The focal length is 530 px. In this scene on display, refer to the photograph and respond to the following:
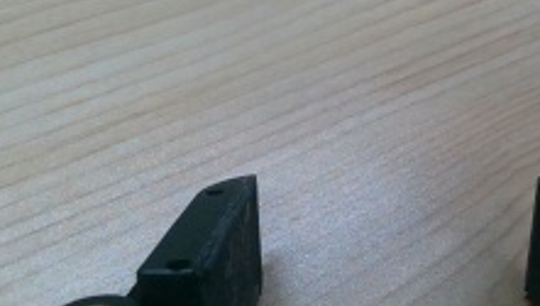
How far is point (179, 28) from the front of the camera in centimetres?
15.3

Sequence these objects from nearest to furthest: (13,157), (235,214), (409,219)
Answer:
(235,214)
(409,219)
(13,157)

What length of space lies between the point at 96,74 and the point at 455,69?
0.093m

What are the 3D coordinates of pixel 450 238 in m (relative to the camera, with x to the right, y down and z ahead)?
(0.039, 0.018, 0.109)

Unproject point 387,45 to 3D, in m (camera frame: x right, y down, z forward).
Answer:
(0.032, -0.029, 0.143)

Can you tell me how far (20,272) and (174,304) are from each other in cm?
6.4

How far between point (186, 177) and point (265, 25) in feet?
0.167

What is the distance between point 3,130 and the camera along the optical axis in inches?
5.46

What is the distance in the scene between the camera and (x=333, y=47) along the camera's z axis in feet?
0.471

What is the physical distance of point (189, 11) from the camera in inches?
6.18

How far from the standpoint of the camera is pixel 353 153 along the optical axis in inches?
4.90

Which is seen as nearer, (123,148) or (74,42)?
(123,148)

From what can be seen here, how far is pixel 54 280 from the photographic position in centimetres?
11.5

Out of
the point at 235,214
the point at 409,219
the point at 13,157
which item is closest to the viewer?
the point at 235,214

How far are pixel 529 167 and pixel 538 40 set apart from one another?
0.043m

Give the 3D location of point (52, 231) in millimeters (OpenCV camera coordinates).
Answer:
(-47, 17, 122)

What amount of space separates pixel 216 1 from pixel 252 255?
0.304 ft

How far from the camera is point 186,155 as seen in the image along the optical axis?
0.129 m

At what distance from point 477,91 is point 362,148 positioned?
3.5 cm

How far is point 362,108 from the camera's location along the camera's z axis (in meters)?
0.131

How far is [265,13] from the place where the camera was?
0.504ft

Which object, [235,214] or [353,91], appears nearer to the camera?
[235,214]

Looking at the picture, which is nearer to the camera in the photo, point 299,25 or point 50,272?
point 50,272
